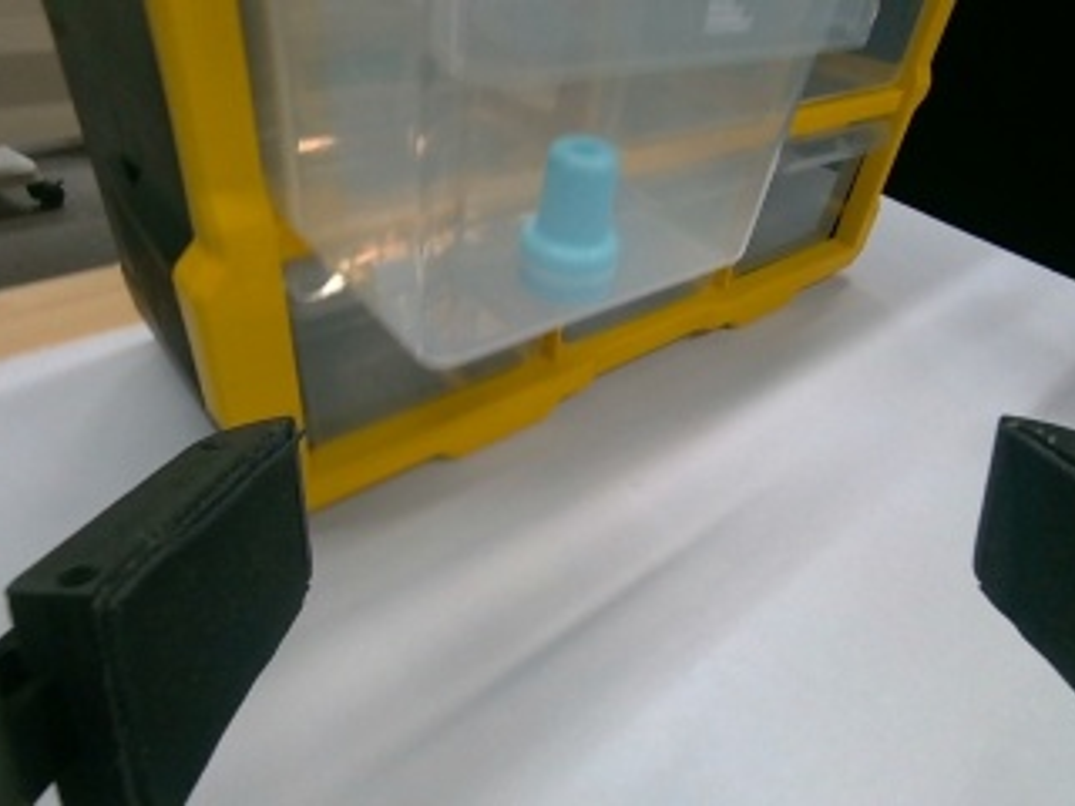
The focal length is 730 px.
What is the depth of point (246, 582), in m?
0.078
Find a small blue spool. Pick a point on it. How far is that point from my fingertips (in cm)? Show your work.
Where the fingertips would meet: pixel (623, 451), depth: about 11.4 cm
Small blue spool: pixel (569, 233), depth: about 16.7 cm
Ahead = object depth - fingertip depth = 16.7 - 11.4 = 5.3 cm
Right of the fingertips: about -0.8 cm
Down from the fingertips: about -4.6 cm
Total distance = sqrt(ahead^2 + right^2 + down^2) = sqrt(5.3^2 + (-0.8)^2 + (-4.6)^2) = 7.1 cm
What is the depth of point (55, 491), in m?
0.271
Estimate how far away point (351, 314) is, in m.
0.244
